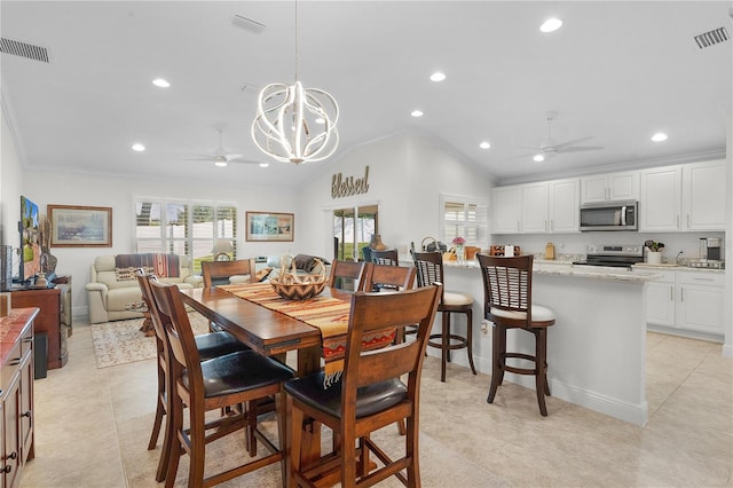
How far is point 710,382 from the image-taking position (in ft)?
10.4

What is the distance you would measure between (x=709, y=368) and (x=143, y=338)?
246 inches

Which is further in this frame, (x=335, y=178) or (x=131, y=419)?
(x=335, y=178)

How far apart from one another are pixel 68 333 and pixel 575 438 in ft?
18.6

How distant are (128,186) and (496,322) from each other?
6465mm

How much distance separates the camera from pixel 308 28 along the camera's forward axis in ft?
9.80

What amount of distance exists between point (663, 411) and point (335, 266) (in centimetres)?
264

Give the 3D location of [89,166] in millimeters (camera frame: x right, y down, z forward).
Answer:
(-4484, -1253, 5801)

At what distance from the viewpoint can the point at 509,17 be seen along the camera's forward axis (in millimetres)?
2879

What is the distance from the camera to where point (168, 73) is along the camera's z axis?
3.64 meters

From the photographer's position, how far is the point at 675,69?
3418mm

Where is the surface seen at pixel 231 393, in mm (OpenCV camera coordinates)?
(-586, 651, 1559)

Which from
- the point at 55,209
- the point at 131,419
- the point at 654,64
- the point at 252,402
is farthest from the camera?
the point at 55,209

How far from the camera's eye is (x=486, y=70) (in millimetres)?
3684

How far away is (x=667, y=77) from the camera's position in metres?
3.55

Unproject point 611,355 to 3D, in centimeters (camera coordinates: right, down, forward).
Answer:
(175, 80, 257)

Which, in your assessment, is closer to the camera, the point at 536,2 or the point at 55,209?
the point at 536,2

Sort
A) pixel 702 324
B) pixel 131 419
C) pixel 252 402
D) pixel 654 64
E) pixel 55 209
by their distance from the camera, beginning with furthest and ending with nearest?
pixel 55 209, pixel 702 324, pixel 654 64, pixel 131 419, pixel 252 402

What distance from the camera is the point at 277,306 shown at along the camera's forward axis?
1926mm

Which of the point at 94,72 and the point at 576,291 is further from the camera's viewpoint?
the point at 94,72

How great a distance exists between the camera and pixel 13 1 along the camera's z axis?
256cm

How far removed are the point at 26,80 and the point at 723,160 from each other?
26.1 ft

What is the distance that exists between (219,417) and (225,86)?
3.34 meters
